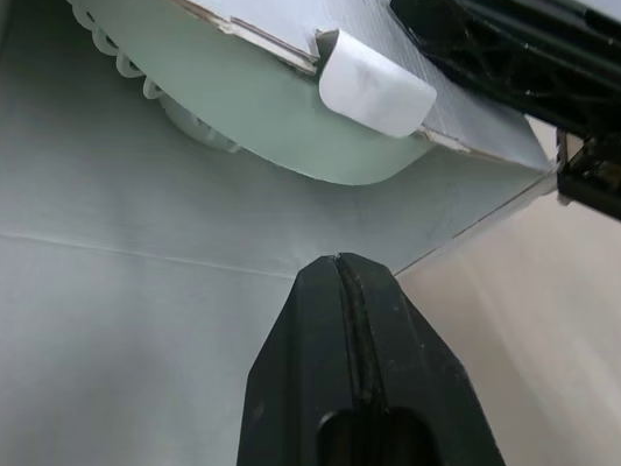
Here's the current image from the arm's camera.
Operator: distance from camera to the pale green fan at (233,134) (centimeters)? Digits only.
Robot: 10.5
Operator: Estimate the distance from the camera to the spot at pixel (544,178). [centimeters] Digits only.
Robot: 13.7
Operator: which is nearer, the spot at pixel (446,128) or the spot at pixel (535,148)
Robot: spot at pixel (446,128)
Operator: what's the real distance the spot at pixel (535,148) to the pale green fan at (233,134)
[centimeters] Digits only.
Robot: 9.3
